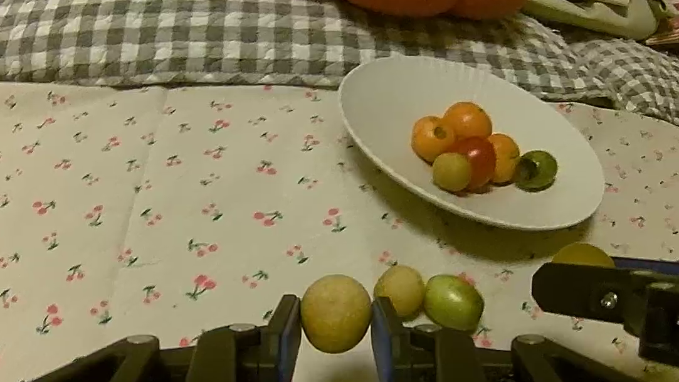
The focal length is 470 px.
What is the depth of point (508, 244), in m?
0.294
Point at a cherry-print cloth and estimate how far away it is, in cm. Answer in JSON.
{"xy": [83, 218], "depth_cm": 26.2}
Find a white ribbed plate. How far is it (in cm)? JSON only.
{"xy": [386, 93], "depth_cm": 36.3}
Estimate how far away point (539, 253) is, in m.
0.292
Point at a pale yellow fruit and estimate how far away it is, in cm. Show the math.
Location: (334, 303)
Edges: (336, 275), (336, 352)
Span in pixels = 352 − 275 = 77 px
Real span ≈ 2.5 cm
Distance from the camera = focal length × real span / span in pixels = 470 × 2.5 / 77 = 15.3 cm
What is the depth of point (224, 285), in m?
0.245
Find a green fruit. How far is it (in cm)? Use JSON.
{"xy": [452, 303], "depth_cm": 23.1}
